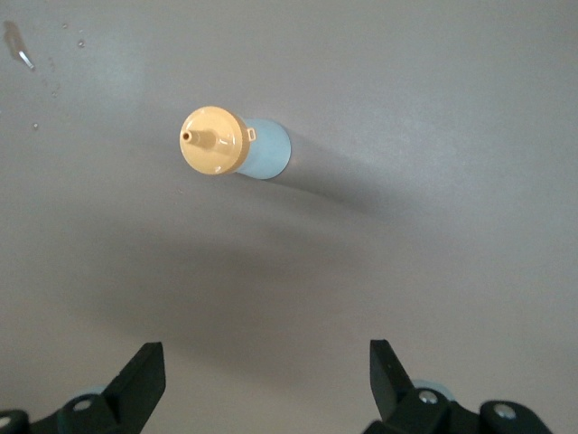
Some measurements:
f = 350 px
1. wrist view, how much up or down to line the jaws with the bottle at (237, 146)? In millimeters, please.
up by 103
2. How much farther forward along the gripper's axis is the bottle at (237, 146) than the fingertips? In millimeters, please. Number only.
120
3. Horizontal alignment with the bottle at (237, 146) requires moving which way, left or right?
left
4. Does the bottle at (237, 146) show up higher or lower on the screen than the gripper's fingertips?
higher
